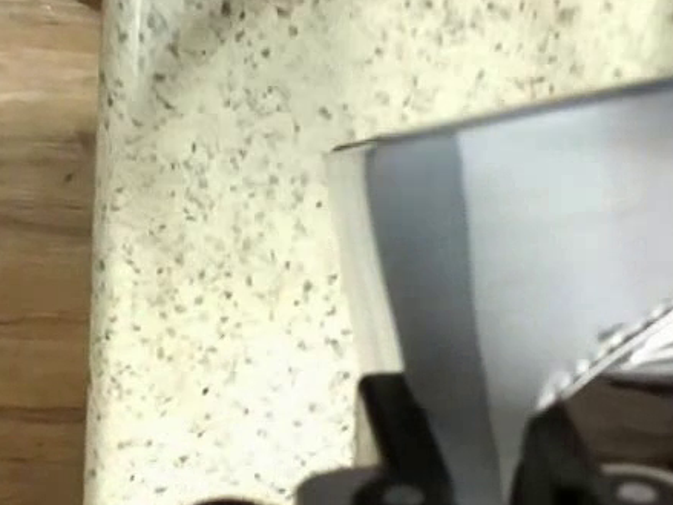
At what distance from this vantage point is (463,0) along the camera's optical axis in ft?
1.40

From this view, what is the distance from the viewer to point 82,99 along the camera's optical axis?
49.16 inches

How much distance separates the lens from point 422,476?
0.14 metres

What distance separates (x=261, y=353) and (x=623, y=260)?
0.28 metres

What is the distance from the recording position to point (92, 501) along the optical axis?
44.1 cm

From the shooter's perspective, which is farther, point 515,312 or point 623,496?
point 515,312

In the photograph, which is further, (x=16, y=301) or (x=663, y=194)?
(x=16, y=301)

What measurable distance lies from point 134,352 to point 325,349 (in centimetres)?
7.5

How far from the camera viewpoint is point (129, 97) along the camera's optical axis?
41.7cm

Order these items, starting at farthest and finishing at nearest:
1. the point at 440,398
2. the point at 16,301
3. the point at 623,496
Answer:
the point at 16,301, the point at 440,398, the point at 623,496

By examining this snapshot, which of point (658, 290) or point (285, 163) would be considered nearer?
point (658, 290)

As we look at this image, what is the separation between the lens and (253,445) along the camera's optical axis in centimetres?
44.1

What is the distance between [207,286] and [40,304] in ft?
2.94

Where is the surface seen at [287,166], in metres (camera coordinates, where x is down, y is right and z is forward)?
(-0.032, -0.019, 0.427)

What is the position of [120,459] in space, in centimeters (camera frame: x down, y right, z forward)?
(8.2, -8.6, 43.5)

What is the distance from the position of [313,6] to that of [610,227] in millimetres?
271

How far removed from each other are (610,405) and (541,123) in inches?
1.68

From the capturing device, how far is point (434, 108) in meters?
0.43

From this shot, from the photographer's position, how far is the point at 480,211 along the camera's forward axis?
16.7 centimetres

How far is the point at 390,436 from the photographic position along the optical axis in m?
0.15

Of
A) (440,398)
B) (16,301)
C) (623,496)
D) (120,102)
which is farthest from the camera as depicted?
(16,301)

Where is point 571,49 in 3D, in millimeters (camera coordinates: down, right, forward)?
(-75, 87, 436)

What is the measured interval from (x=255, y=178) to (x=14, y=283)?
0.91 meters
